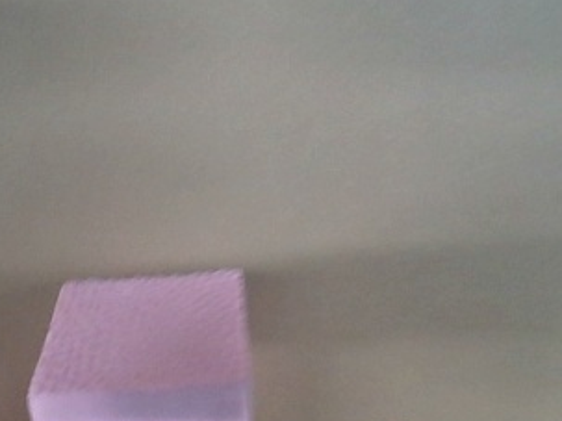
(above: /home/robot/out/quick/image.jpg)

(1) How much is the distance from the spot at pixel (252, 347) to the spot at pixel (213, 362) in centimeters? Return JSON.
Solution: {"result_cm": 5.9}
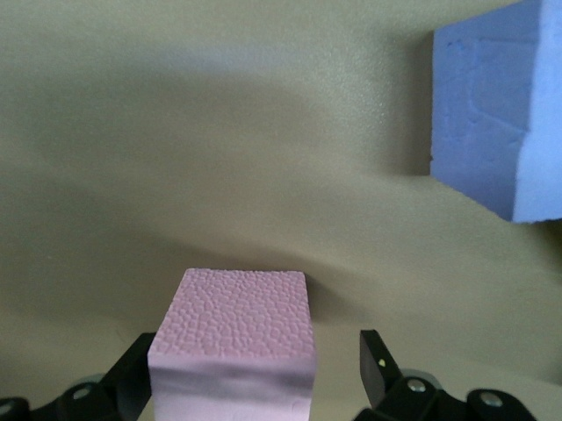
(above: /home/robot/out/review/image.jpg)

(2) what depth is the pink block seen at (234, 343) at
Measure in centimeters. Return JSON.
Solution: {"result_cm": 12.3}
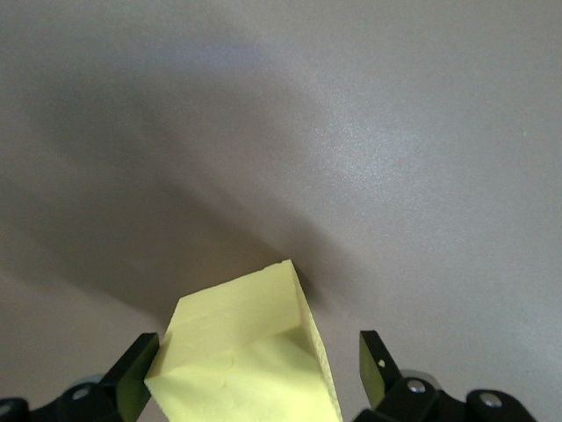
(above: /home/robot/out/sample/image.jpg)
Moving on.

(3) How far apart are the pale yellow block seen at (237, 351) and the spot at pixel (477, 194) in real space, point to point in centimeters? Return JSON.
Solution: {"result_cm": 14.0}
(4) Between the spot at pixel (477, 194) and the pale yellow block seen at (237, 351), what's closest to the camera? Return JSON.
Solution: {"result": "pale yellow block seen at (237, 351)"}
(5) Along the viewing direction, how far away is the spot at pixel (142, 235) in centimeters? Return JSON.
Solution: {"result_cm": 17.1}
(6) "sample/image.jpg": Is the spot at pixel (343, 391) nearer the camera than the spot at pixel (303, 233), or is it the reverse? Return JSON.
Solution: {"result": "spot at pixel (303, 233)"}
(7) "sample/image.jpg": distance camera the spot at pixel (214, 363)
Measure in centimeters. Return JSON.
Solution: {"result_cm": 12.1}
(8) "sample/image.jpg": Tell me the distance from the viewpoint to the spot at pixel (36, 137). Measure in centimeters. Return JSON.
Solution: {"result_cm": 15.7}
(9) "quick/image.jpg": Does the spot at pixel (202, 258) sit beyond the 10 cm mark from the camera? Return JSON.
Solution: {"result": true}
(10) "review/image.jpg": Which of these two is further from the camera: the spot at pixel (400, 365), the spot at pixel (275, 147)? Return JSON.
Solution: {"result": "spot at pixel (400, 365)"}
